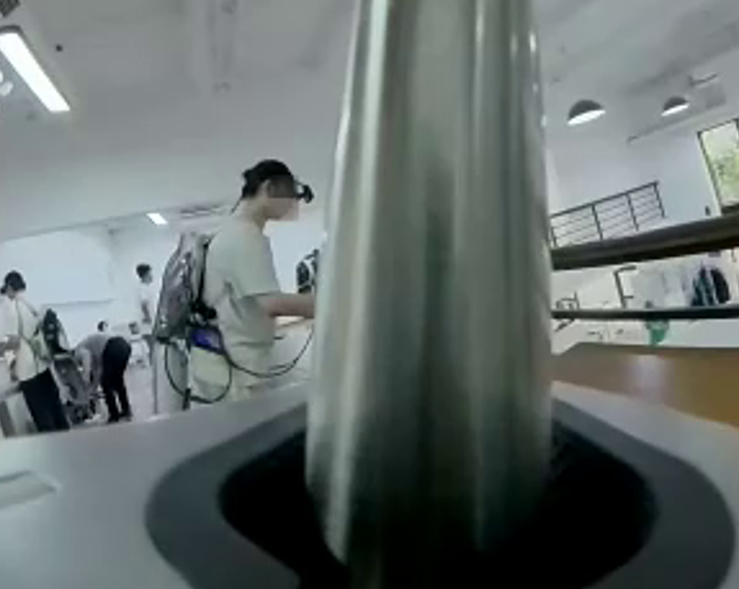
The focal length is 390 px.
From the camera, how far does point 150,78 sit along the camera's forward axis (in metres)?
3.42

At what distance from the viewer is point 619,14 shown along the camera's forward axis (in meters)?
3.25

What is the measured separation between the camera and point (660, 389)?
653 millimetres

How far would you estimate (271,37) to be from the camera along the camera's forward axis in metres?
3.35

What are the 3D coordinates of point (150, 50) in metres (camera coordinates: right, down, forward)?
(-2.107, -2.047, 2.972)

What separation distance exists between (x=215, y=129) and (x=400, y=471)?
16.264ft

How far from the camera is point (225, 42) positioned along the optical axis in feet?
9.83

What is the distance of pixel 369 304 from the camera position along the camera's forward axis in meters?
0.07

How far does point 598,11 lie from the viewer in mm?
3244

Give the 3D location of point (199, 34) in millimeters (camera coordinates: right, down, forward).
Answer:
(-1544, -2061, 2773)

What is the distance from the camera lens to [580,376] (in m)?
0.87

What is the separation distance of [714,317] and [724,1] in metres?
5.30

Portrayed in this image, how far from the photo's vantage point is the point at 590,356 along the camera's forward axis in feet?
3.12

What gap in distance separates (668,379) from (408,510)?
85.9 centimetres

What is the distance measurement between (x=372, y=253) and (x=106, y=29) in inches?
153.46

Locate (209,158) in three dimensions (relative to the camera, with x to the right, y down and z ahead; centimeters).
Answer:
(-194.1, -151.7, 440.5)

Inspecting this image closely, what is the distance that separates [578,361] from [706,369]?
0.35 meters
